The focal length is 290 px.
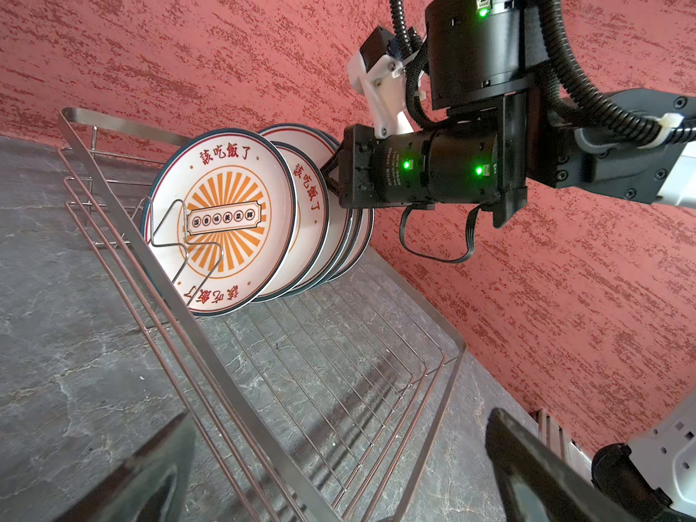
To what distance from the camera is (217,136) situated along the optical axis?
0.303m

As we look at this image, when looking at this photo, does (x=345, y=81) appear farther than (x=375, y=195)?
Yes

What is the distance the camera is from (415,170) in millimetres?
229

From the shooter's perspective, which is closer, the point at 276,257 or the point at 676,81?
the point at 276,257

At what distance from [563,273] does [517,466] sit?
697 mm

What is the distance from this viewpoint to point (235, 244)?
291 millimetres

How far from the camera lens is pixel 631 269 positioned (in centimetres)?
58.2

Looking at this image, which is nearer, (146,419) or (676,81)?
(146,419)

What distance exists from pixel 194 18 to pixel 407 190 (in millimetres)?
417

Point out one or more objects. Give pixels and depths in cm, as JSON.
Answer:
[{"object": "plates", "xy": [225, 221], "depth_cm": 29.8}]

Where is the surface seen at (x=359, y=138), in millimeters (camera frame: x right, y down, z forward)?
(9, -96, 247)

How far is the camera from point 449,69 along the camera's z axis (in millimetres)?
184

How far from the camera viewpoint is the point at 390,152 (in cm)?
24.7

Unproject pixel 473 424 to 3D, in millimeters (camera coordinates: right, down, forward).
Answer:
(198, 243, 472)

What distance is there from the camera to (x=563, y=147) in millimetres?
179

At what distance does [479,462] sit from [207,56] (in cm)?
69.3

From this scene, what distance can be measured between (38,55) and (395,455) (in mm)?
607

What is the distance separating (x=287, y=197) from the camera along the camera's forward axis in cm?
27.8
